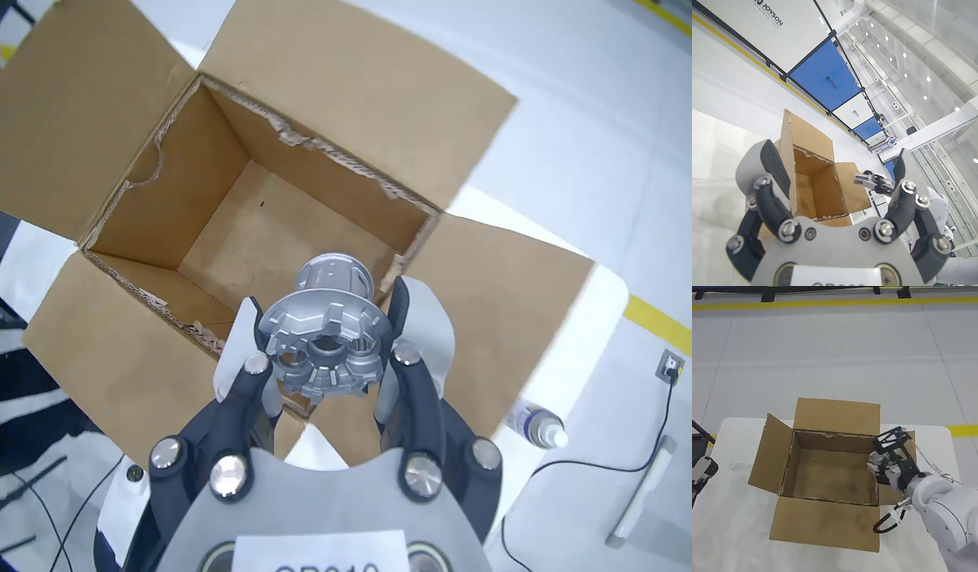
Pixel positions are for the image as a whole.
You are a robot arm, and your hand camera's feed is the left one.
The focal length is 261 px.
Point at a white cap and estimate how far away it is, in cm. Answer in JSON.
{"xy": [554, 437], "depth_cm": 27.5}
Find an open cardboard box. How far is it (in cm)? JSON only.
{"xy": [161, 178], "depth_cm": 31.4}
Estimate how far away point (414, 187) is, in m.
0.242
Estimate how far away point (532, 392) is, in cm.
37.7
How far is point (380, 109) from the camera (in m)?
0.239
